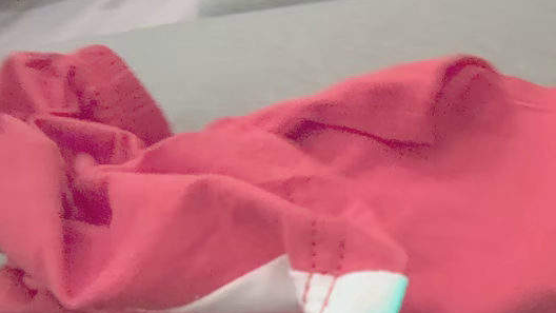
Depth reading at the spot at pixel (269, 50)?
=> Around 35.2 centimeters.
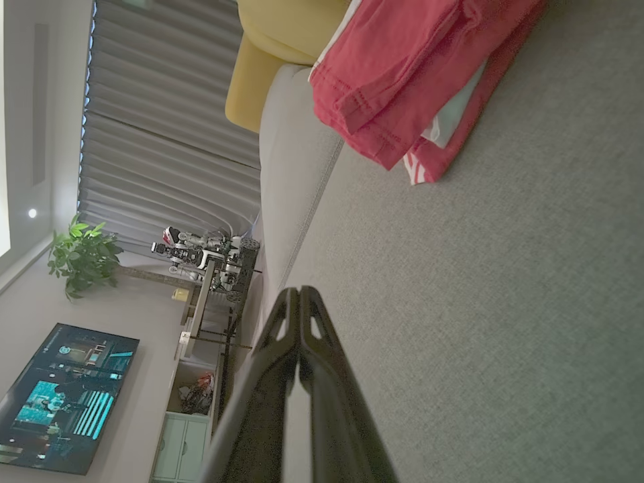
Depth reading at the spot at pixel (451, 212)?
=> Around 21.9 centimeters.
